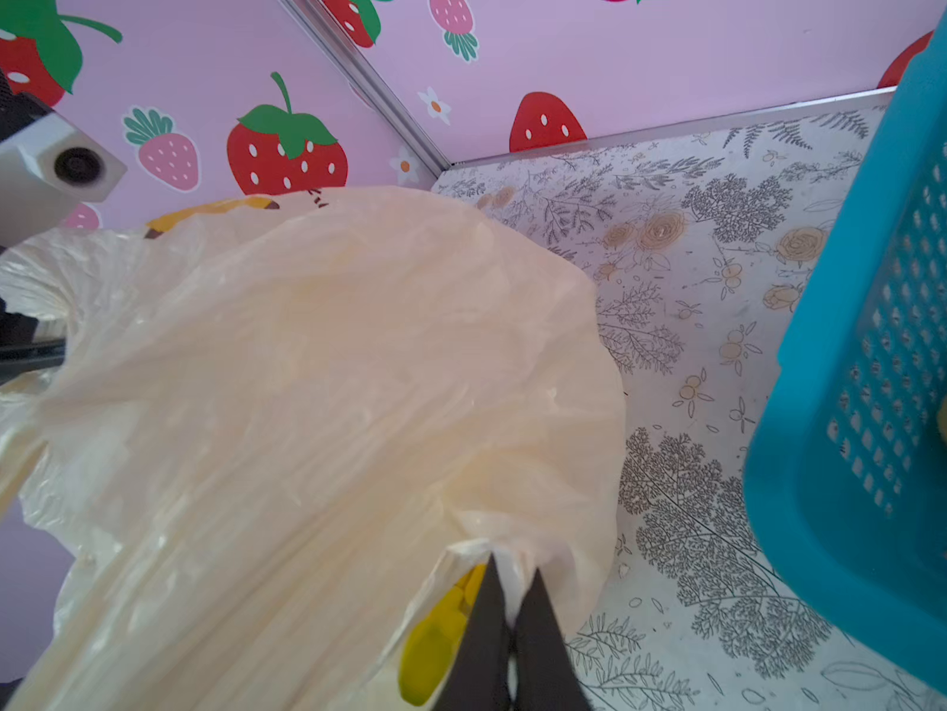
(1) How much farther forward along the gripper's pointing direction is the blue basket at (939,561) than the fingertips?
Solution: 45 mm
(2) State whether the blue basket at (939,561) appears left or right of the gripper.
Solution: Right
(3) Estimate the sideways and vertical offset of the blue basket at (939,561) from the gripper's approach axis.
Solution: Right by 177 mm; down by 60 mm
